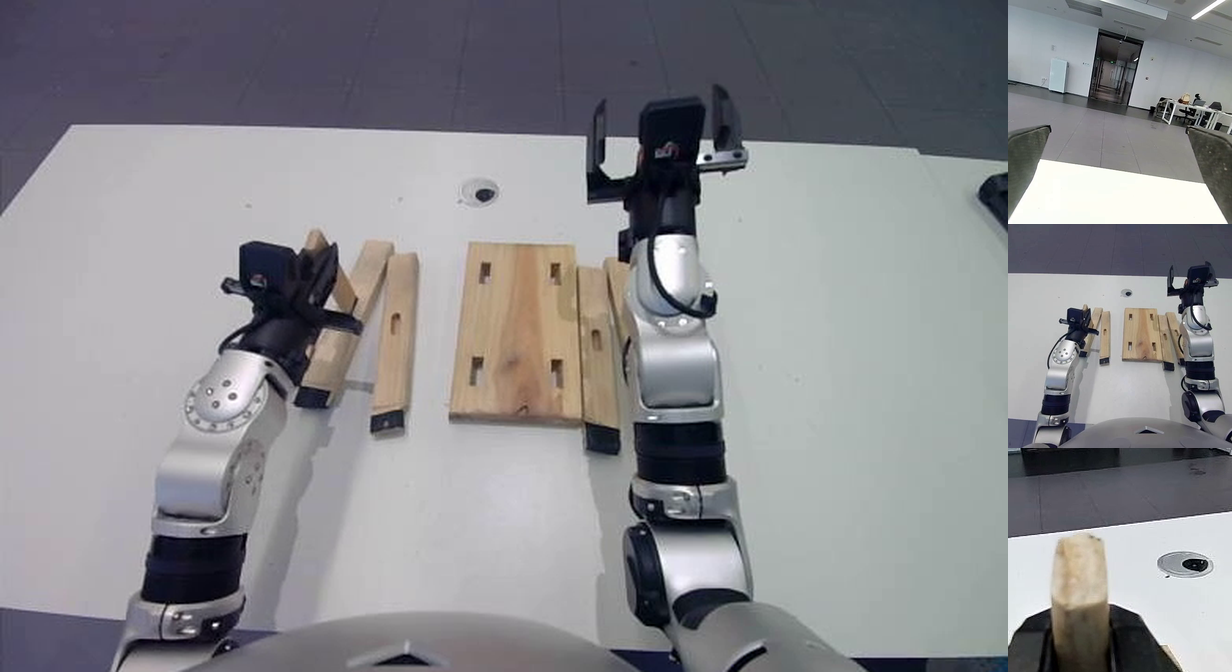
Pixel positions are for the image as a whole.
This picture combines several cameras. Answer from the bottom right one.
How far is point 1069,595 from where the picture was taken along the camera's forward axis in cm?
6.5

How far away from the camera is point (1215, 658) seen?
0.708 ft

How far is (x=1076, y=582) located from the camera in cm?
6.8

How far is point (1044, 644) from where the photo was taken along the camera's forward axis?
6.9 centimetres

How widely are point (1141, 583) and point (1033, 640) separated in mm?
240

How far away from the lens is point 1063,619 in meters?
0.065

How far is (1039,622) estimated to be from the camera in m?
0.075

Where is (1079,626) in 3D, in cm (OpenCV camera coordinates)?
(-0.9, 1.4, 6.5)

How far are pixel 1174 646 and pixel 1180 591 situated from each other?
7.7 centimetres

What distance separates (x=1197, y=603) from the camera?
0.275 metres

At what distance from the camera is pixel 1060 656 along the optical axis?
68mm

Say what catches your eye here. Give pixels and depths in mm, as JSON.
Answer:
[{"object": "stick", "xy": [1079, 585], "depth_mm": 67}]

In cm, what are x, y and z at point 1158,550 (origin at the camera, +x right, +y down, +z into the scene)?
(4.3, -1.0, 36.2)

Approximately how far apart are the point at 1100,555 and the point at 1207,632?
0.188m
